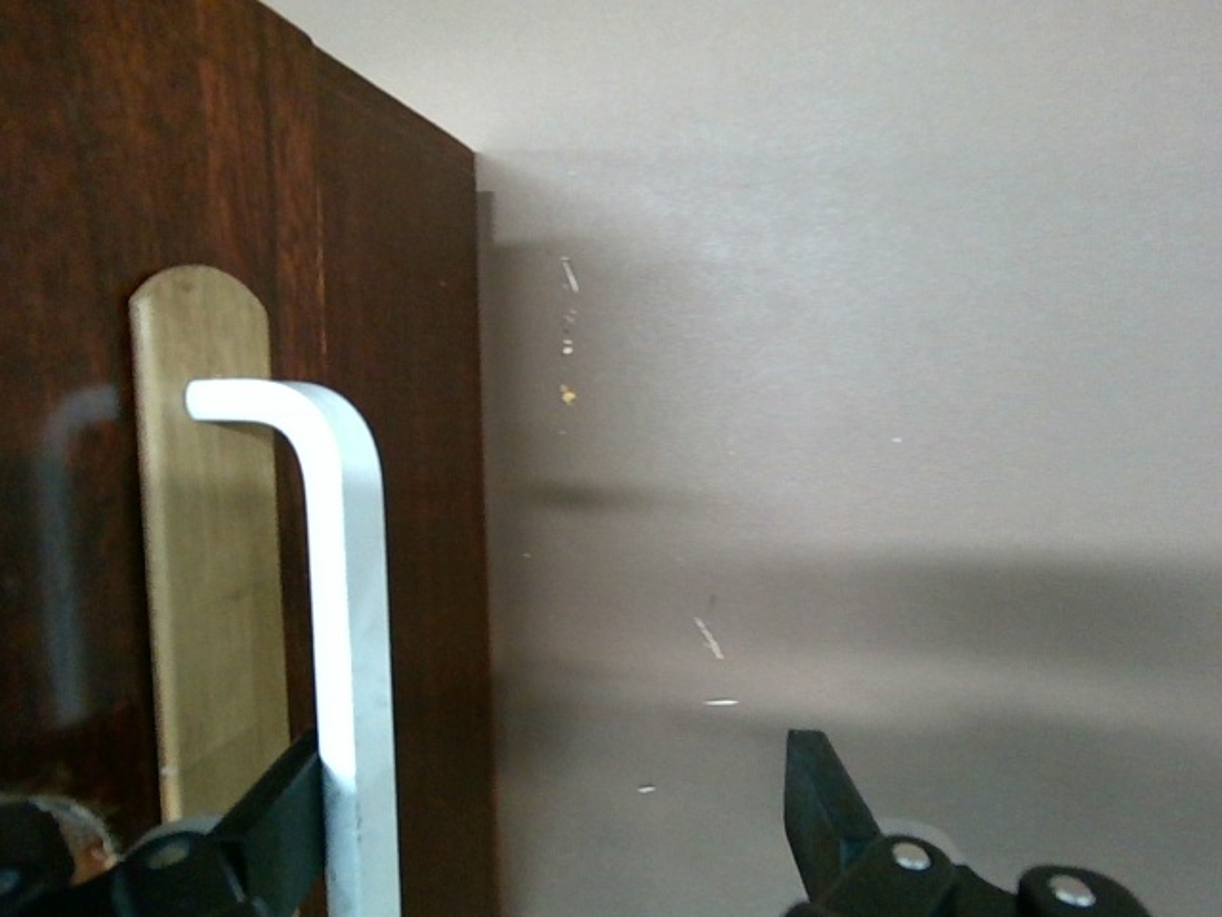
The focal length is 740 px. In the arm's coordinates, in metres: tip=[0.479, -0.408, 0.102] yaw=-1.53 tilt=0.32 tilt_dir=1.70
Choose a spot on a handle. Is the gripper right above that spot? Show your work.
Handle: pixel (348, 574)
Spot straight below the gripper: (683, 602)
Gap right in the image: about -0.026 m
Gap up in the image: about 0.047 m
Image right, in the arm's axes = (cos(yaw), sin(yaw)) = (cos(-1.53), sin(-1.53)) = (0.041, -0.999)
Image up, in the arm's axes = (-sin(yaw), cos(yaw)) = (0.999, 0.041)
Move = gap right * image right + gap up * image up = -0.026 * (0.041, -0.999) + 0.047 * (0.999, 0.041) = (0.046, 0.028) m
New position = tip + move = (0.479, -0.408) + (0.046, 0.028) = (0.525, -0.380) m
Distance to move = sqrt(0.046^2 + 0.028^2) = 0.054 m
Lined up (within 0.02 m)? 0.054 >= 0.02, so no
